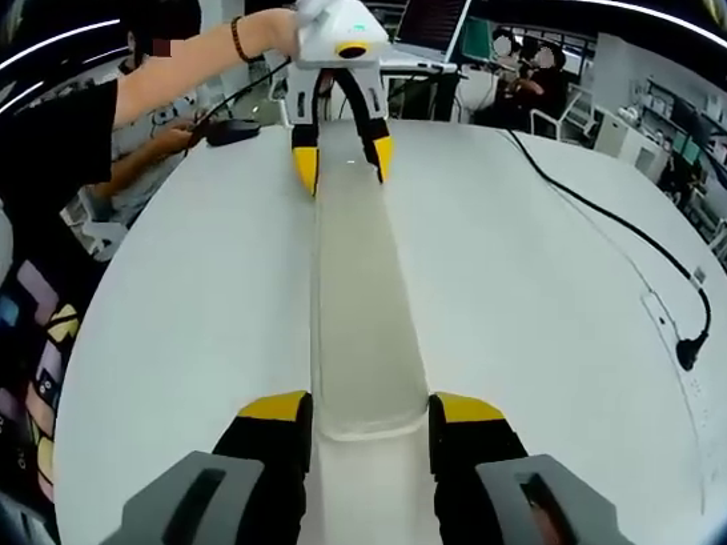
Give the 3D distance separating the white round table located at (575,349) and the surface at (476,101). (Unit: millimeters) Tell me briefly. Just about 1829 millimeters.
